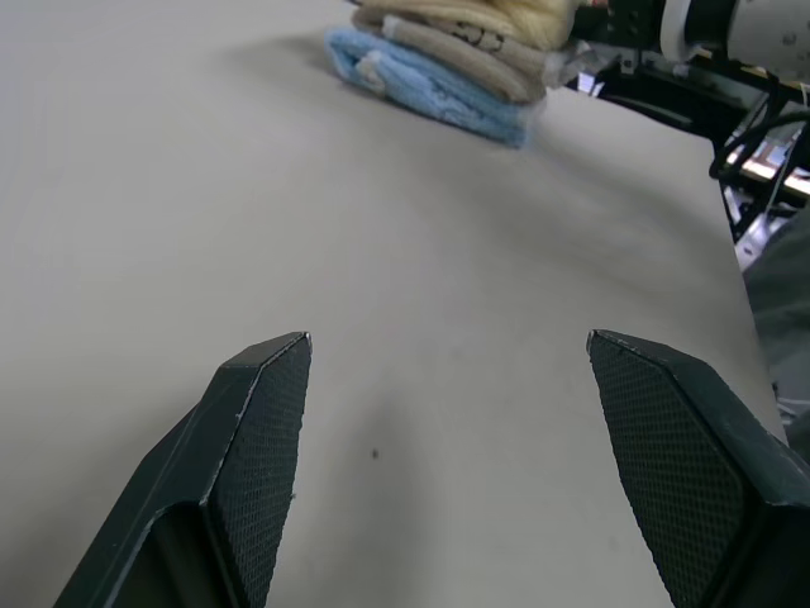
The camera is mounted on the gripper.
The real width of the blue cloth is roughly 3.7 cm.
The length of the blue cloth is about 16.9 cm.
distance from the blue cloth at (370, 62) to the pale yellow terry towel at (541, 24) is roughly 12.1 cm
